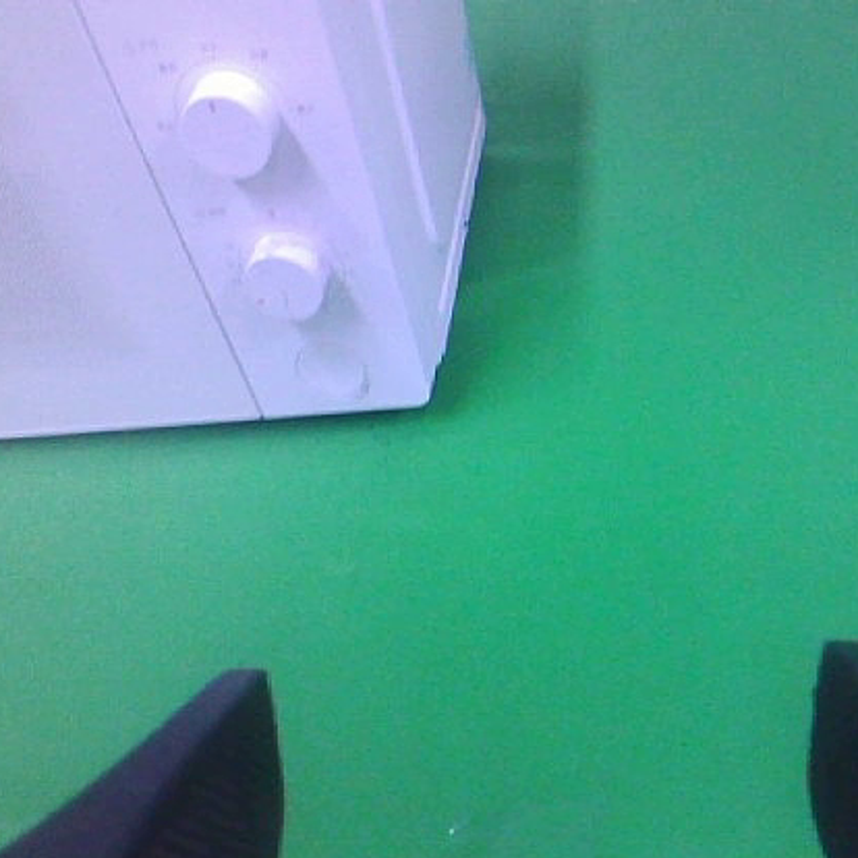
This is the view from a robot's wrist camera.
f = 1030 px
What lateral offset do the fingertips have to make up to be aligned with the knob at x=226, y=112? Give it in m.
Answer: 0.11 m left
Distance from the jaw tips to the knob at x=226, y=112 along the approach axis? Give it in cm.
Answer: 33 cm
